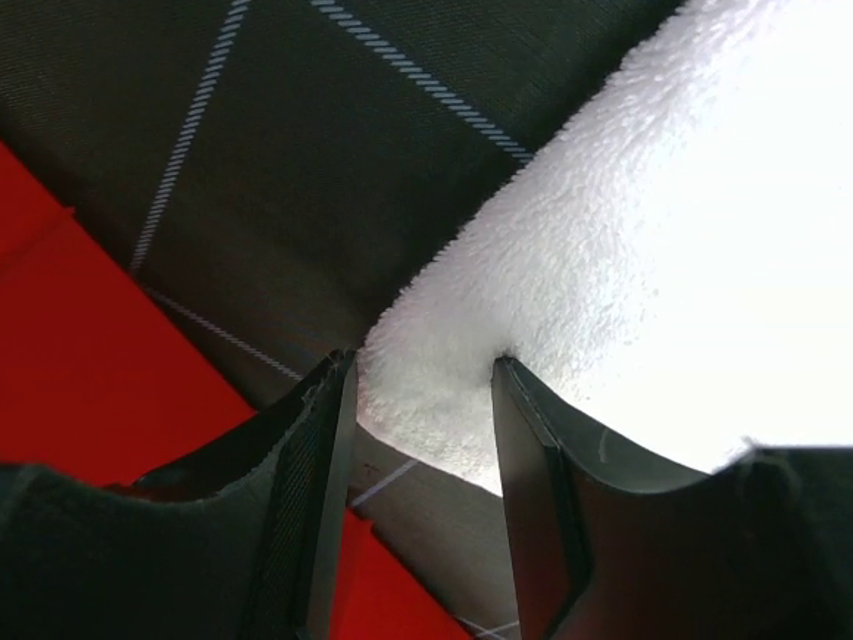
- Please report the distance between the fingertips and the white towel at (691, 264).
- Roughly 68 mm.
